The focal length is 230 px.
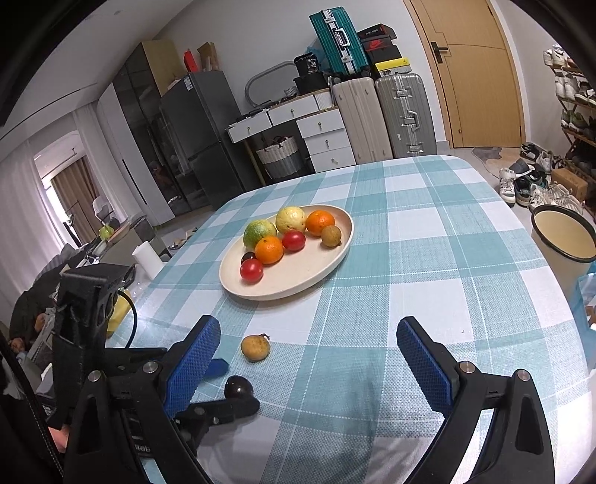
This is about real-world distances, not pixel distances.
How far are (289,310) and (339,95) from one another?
2.001 m

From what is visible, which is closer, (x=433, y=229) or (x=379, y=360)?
(x=379, y=360)

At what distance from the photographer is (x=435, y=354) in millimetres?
75

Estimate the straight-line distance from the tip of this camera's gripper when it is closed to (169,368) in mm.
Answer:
83

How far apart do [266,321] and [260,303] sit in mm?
33

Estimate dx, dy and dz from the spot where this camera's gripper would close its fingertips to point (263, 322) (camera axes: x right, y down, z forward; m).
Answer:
(-0.053, 0.039, 0.124)

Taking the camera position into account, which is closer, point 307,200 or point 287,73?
point 307,200

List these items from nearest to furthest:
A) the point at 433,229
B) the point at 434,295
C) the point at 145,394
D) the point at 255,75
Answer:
the point at 145,394
the point at 434,295
the point at 433,229
the point at 255,75

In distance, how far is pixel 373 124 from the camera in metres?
1.692

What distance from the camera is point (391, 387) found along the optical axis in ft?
0.497

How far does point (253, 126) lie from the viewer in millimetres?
2043

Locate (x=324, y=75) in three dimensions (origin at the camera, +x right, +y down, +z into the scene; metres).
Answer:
(0.143, -1.674, 1.612)

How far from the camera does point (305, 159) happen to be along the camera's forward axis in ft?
7.582

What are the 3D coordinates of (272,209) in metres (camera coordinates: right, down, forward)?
(-0.085, -0.112, 0.519)

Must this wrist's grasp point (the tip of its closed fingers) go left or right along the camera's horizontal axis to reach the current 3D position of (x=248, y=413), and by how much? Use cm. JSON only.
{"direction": "left", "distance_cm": 5.2}

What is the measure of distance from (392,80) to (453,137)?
1338 millimetres

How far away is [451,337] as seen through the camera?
0.164m

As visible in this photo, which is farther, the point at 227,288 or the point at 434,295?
the point at 227,288

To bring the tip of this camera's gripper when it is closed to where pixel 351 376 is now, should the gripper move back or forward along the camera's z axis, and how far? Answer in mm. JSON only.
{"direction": "forward", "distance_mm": 42}

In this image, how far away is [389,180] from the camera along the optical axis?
43.6cm

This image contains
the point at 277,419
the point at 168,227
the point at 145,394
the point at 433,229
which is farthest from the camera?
the point at 168,227

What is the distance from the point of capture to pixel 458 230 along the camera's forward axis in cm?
26.2

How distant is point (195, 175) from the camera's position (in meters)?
2.594

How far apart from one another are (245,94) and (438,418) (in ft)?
10.276

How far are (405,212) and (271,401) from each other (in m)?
0.312

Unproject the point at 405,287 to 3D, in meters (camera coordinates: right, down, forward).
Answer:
(0.101, 0.032, 0.224)

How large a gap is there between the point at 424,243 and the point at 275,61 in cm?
281.8
